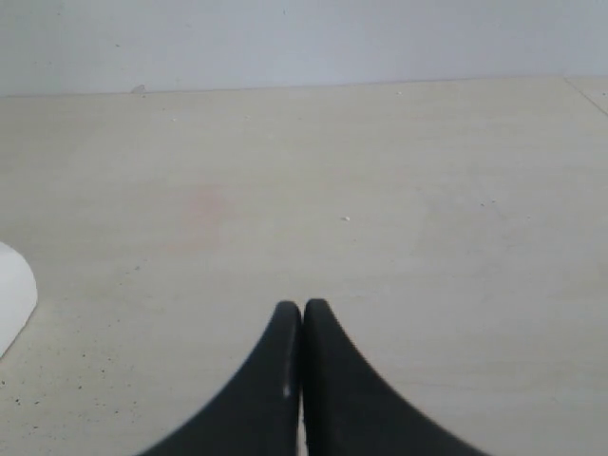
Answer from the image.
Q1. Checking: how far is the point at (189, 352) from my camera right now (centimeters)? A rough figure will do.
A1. Somewhere near 32 centimeters.

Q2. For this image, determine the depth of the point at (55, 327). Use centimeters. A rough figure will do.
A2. Estimated at 34 centimeters.

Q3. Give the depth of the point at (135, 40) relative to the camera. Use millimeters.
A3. Maybe 632 millimeters.

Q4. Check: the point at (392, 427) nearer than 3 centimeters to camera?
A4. Nope

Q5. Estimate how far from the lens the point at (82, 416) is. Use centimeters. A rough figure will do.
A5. 29 centimeters.

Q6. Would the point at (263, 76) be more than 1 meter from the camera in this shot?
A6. Nope

